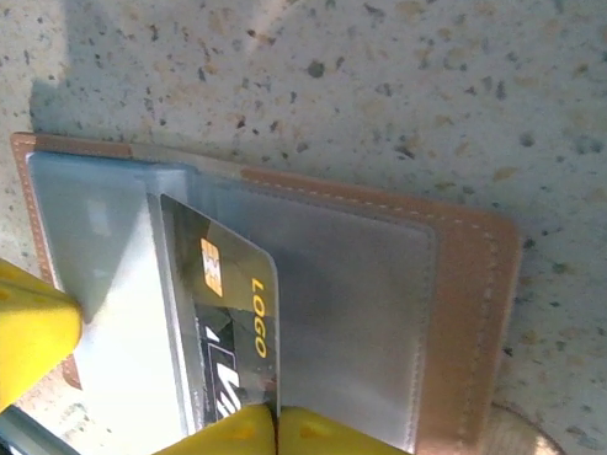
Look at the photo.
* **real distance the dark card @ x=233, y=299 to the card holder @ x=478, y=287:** 5.2 centimetres
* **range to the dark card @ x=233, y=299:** 11.0 centimetres
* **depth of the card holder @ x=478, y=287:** 9.4 centimetres
